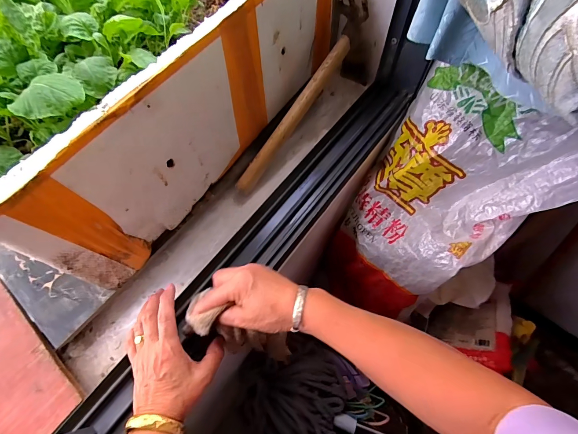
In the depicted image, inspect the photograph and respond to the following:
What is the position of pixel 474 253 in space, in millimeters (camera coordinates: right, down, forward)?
(270, 53, 439)

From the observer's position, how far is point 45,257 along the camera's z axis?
0.299 meters

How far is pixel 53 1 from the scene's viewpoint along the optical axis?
1.435 feet

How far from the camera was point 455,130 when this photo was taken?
0.428 m

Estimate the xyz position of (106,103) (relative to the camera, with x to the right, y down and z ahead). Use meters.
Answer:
(-0.177, -0.110, 0.292)

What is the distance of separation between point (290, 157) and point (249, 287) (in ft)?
1.014

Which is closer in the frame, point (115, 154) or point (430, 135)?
point (115, 154)

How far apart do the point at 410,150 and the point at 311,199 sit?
0.184m

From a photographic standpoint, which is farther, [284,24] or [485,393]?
[284,24]

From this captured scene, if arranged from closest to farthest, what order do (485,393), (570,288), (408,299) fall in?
1. (485,393)
2. (408,299)
3. (570,288)

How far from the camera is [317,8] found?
1.645 ft

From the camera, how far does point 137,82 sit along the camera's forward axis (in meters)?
0.300

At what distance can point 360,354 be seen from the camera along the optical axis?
30.2cm

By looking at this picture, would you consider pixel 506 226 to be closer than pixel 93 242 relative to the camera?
No

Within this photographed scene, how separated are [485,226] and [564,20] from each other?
1.086 ft

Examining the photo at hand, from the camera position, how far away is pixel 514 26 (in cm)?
21.3

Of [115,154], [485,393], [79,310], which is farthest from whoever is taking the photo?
[79,310]

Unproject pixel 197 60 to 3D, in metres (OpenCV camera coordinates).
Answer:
(-0.103, -0.176, 0.340)

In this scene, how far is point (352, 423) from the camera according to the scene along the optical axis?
64.7 centimetres

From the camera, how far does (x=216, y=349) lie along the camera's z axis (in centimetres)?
37.0

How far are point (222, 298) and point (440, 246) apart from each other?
0.328 meters

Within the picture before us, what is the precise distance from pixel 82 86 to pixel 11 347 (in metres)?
0.351

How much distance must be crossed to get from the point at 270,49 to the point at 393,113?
25.8cm
